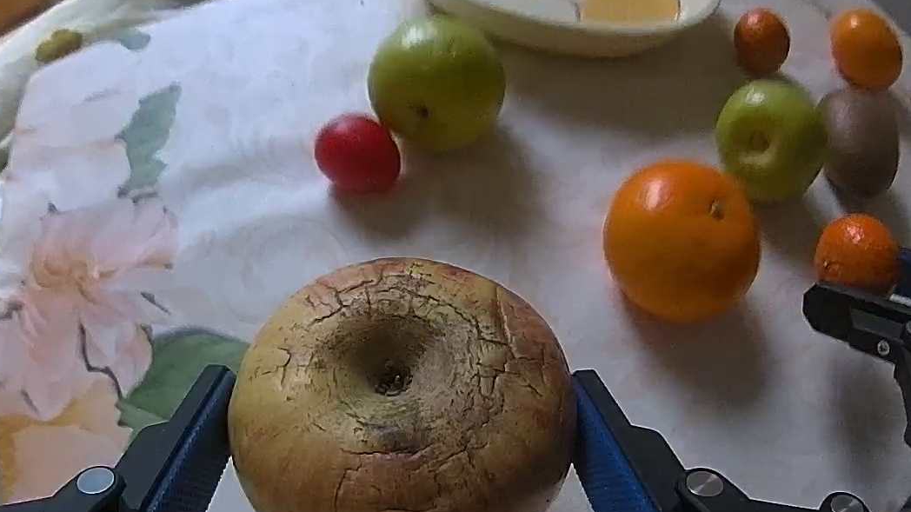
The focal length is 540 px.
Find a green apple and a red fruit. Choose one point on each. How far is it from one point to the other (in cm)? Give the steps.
Green apple: at (437, 86), depth ≈ 18.7 cm
Red fruit: at (355, 152), depth ≈ 19.5 cm
Gap across the image ≈ 3.8 cm
Depth gap = 19.5 − 18.7 = 0.8 cm
Distance = √(gap across the image² + depth gap²) = √(3.8² + 0.8²) = 3.9 cm
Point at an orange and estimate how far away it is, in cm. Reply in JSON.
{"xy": [678, 227], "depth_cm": 15.1}
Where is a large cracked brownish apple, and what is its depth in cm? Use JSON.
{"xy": [403, 408], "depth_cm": 8.8}
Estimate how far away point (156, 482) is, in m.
0.07
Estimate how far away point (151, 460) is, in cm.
7.5
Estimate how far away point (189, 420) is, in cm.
8.7
